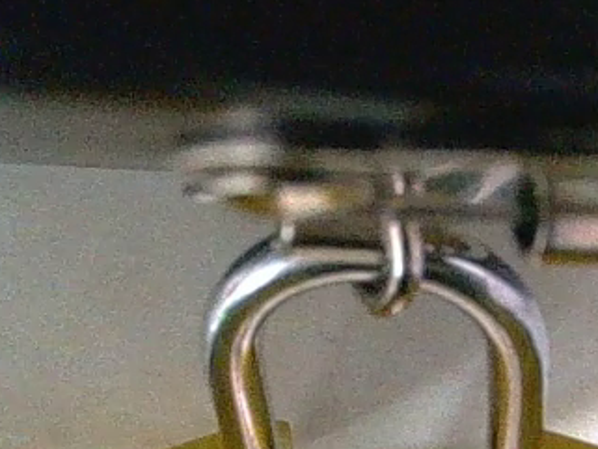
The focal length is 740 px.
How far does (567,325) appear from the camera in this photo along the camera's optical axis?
108 mm

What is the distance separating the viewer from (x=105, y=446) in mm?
99

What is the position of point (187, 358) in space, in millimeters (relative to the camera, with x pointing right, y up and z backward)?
(-14, -18, -100)

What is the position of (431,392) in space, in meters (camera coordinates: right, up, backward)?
(0.019, -0.024, -0.105)

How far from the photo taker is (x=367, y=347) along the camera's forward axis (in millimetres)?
104

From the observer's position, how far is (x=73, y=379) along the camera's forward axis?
98mm

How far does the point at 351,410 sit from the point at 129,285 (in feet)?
0.114

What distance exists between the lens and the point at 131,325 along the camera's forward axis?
99 mm

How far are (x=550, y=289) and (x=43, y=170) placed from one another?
0.239ft

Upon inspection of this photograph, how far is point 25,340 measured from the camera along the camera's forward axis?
9.7 cm

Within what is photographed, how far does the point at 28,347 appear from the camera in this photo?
97 millimetres

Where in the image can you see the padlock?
(246, 395)

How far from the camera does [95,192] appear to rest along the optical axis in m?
0.098
